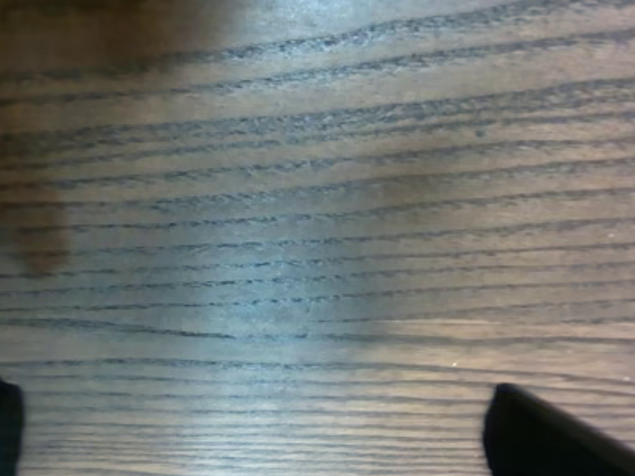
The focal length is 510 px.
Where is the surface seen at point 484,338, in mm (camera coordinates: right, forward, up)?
(43, 142, -26)

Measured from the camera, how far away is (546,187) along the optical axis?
12.1cm

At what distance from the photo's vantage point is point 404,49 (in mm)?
97

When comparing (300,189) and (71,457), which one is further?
(71,457)

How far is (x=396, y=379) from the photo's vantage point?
144mm

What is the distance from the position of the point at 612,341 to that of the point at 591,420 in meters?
0.034

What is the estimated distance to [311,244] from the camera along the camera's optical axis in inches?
4.54

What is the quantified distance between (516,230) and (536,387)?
0.058 metres

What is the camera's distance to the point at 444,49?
99mm

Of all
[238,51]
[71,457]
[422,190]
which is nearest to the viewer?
[238,51]

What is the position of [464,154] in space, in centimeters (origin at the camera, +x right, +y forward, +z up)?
(3.0, 11.2, 1.8)

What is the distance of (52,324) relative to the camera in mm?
111

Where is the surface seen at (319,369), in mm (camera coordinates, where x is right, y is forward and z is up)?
(0, 136, -35)

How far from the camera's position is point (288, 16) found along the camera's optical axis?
0.089m

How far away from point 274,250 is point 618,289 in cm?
9.2

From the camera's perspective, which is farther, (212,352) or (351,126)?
(212,352)

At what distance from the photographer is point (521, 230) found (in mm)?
126

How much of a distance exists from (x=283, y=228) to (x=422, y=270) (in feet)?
0.119

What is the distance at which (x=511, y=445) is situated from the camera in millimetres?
88

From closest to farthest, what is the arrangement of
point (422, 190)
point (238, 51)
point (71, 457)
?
point (238, 51), point (422, 190), point (71, 457)

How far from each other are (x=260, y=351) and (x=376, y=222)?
4.4 cm

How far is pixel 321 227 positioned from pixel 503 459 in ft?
0.180
